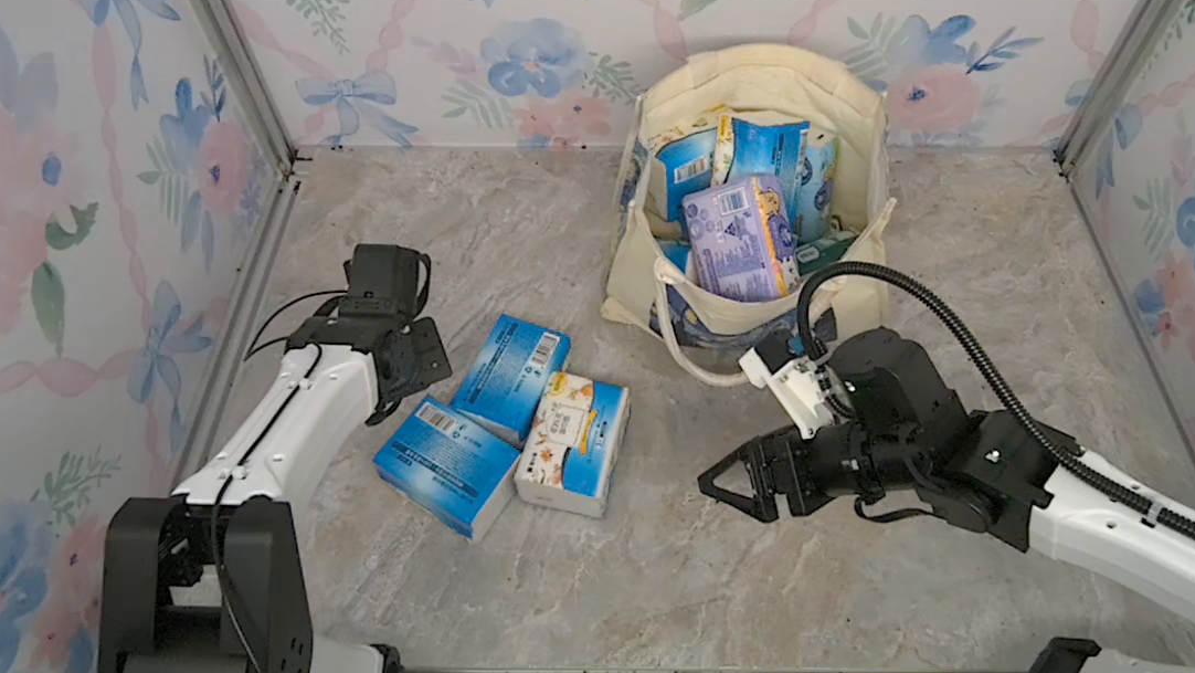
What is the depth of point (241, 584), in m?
0.431
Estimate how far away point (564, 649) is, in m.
0.812
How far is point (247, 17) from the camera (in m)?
1.088
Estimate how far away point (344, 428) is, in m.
0.581
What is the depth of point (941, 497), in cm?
57.1
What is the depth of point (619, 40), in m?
1.123
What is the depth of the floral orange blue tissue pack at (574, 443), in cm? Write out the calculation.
Real span ≈ 9.9 cm
Endpoints: (529, 431), (618, 455)
Span in pixels = √((618 − 529)² + (455 − 431)²) = 92 px
Focal length ≈ 820 px
Depth = focal length × real span / span in pixels = 820 × 9.9 / 92 = 88.2 cm
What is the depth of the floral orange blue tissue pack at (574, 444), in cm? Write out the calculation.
Real span ≈ 13.9 cm
Endpoints: (557, 509), (591, 380)
Span in pixels = √((591 − 557)² + (509 − 380)²) = 133 px
Depth = focal length × real span / span in pixels = 820 × 13.9 / 133 = 85.7 cm
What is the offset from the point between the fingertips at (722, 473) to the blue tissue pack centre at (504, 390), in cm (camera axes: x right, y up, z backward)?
-22.4, 4.6, -15.8
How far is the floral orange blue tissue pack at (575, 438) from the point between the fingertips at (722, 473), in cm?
18.8
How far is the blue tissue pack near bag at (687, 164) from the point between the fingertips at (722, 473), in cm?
35.3
